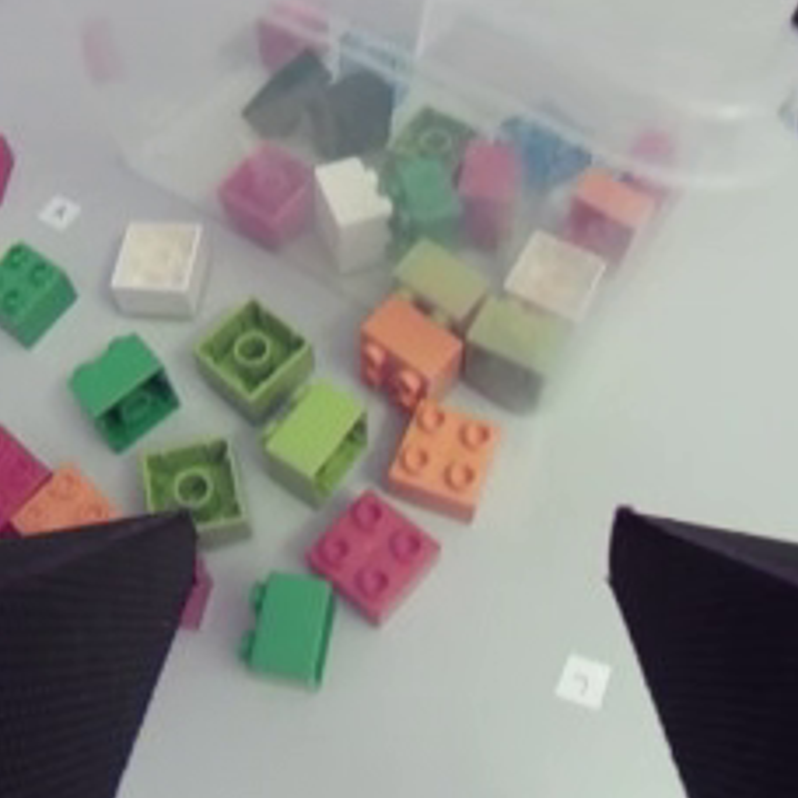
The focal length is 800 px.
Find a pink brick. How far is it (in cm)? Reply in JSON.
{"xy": [271, 183], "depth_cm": 27.7}
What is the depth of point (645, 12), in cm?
30.0
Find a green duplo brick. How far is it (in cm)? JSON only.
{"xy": [29, 295], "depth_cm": 29.5}
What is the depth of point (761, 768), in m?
0.07
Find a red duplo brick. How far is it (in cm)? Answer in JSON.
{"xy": [369, 554], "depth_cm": 24.5}
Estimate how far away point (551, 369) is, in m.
0.26
